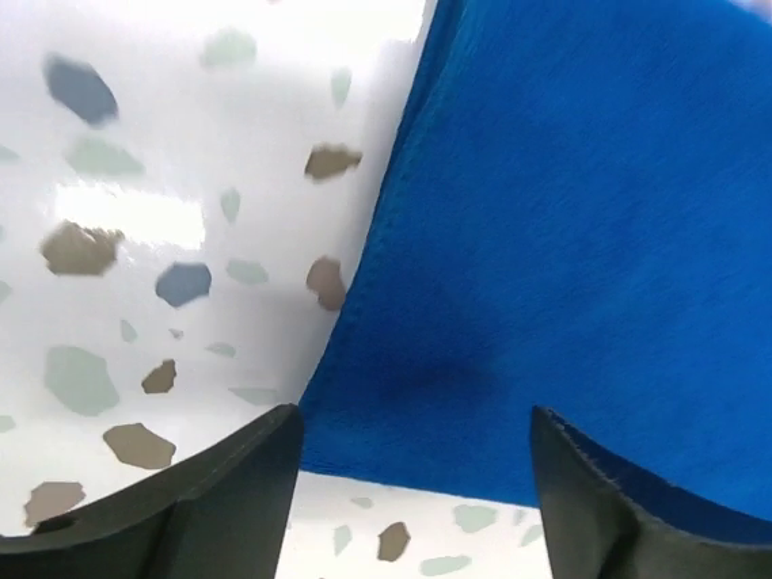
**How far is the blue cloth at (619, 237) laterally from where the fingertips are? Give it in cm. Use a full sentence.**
Taken left-right from the claw, the blue cloth at (619, 237) is located 6.4 centimeters right.

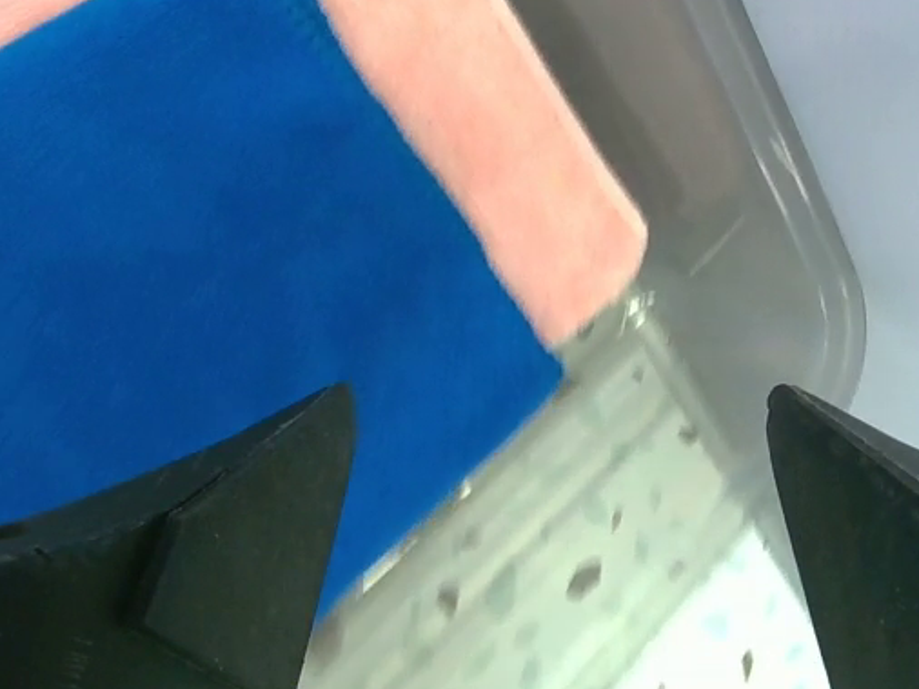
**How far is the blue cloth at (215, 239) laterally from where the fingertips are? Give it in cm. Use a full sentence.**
Taken left-right from the claw, the blue cloth at (215, 239) is located 9.9 centimeters left.

